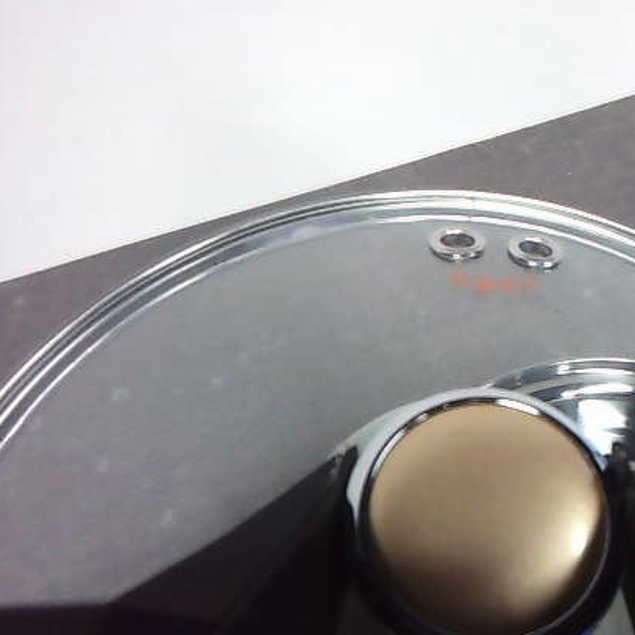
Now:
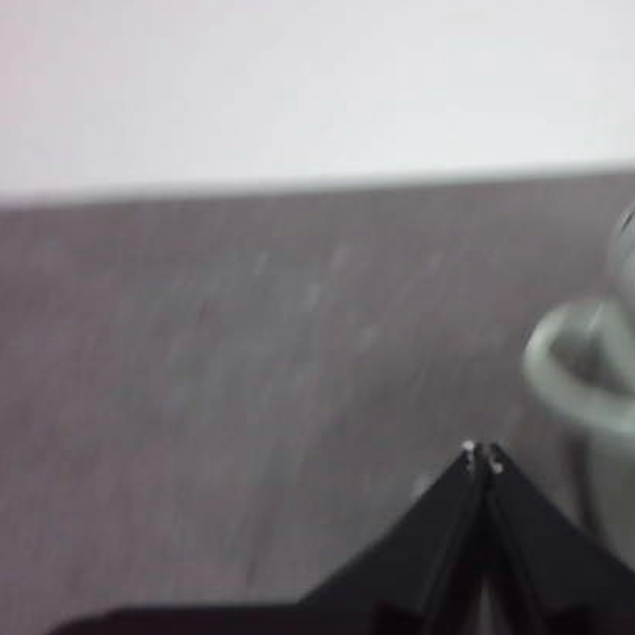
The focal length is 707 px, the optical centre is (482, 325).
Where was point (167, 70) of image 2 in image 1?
out of view
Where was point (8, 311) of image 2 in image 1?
out of view
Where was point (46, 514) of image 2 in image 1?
out of view
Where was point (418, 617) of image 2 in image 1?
on the gripper
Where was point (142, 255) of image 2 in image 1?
out of view
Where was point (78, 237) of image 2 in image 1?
out of view
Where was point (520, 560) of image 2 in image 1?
on the gripper
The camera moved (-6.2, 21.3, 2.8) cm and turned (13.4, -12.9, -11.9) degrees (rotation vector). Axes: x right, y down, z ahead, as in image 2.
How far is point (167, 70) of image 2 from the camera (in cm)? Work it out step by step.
Same point in image 1: out of view, so can't triangulate
Estimated depth ≈ 68.7 cm
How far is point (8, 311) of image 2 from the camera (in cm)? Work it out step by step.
Same point in image 1: out of view, so can't triangulate
Estimated depth ≈ 52.0 cm
